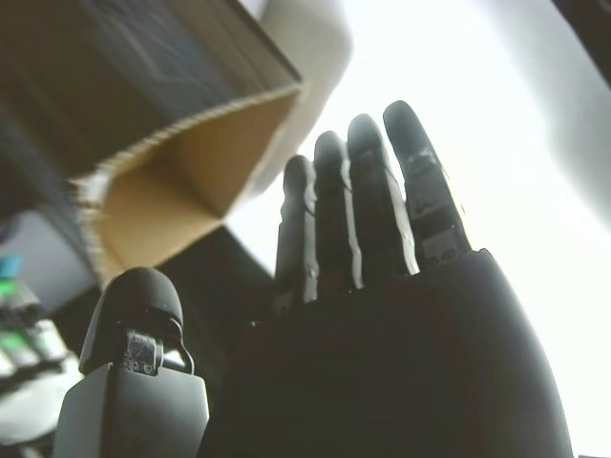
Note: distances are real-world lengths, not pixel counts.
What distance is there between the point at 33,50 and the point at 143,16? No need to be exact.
around 7 cm
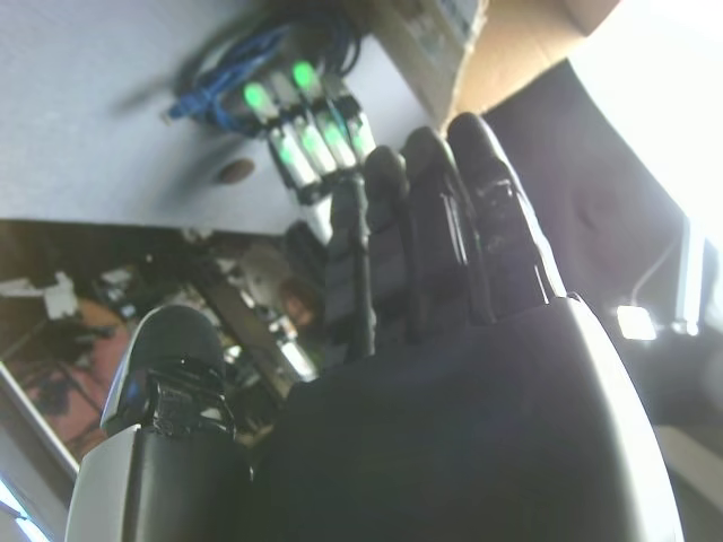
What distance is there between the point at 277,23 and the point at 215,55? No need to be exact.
around 6 cm
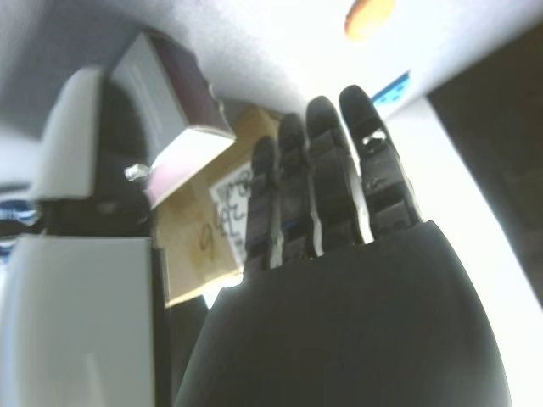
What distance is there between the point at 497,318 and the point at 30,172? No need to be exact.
around 64 cm
